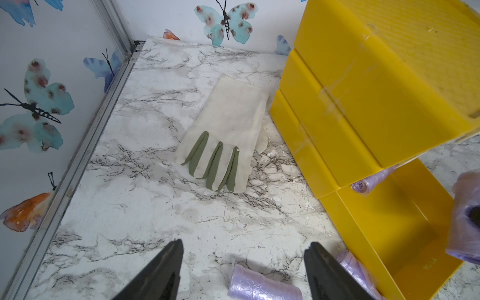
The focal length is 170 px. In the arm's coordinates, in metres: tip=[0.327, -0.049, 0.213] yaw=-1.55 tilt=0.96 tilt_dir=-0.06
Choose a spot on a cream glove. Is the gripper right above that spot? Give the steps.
Cream glove: pixel (228, 125)
Spot straight below the gripper: (227, 248)
Gap right in the picture ≈ -0.008 m
Gap up in the picture ≈ 0.219 m
Picture right, in the arm's axes = (cos(yaw), sin(yaw)) = (cos(-1.55), sin(-1.55)) = (0.021, -1.000)
Picture up, in the arm's axes = (-sin(yaw), cos(yaw)) = (1.000, 0.021)
Move = gap right · picture right + gap up · picture up = -0.008 · (0.021, -1.000) + 0.219 · (1.000, 0.021) = (0.219, 0.013) m
Target = tip + move = (0.327, -0.049) + (0.219, 0.013) = (0.546, -0.036) m
Distance to move = √(0.219² + 0.013²) = 0.219 m
Lined up (within 0.02 m)? 0.219 ≥ 0.02, so no
